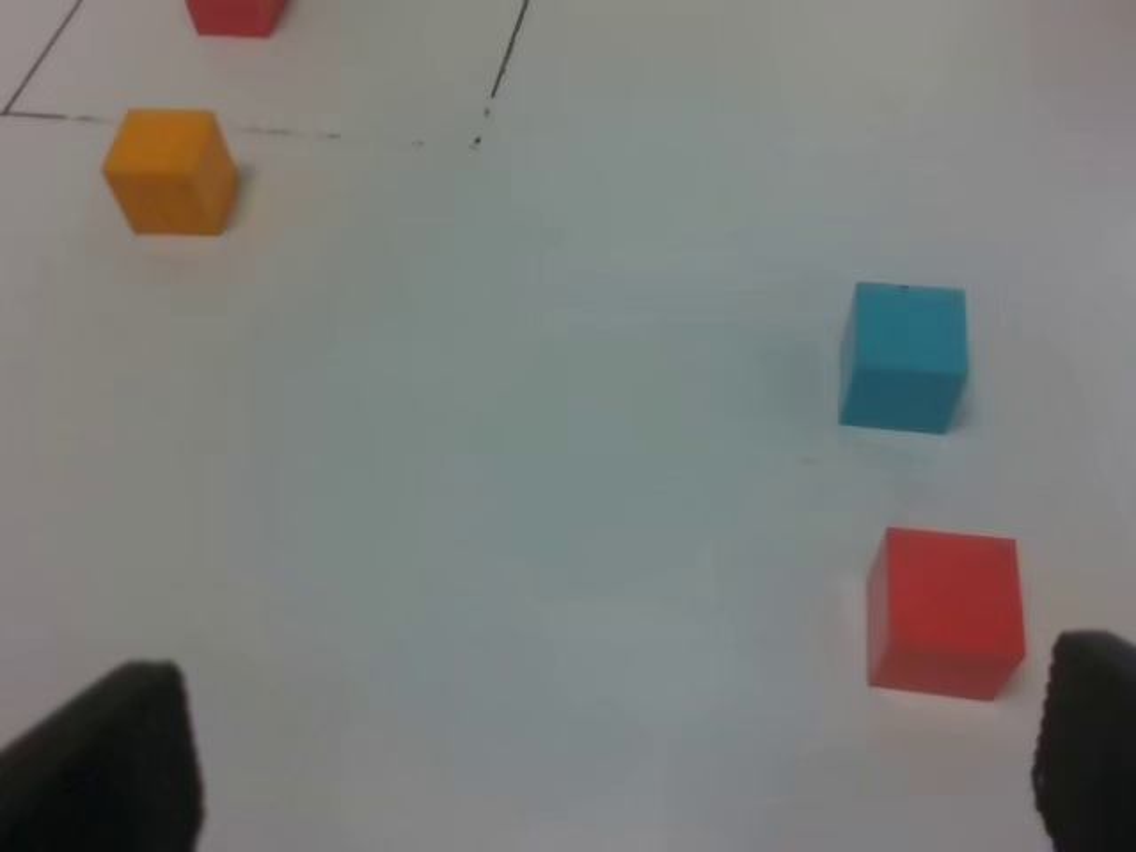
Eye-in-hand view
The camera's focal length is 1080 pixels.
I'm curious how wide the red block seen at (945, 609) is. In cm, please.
4.9 centimetres
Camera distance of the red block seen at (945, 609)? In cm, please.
33.8 centimetres
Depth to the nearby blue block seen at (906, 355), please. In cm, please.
39.6 centimetres
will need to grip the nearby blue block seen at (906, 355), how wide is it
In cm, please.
4.4 centimetres
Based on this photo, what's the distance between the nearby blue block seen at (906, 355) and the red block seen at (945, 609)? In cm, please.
10.2 centimetres
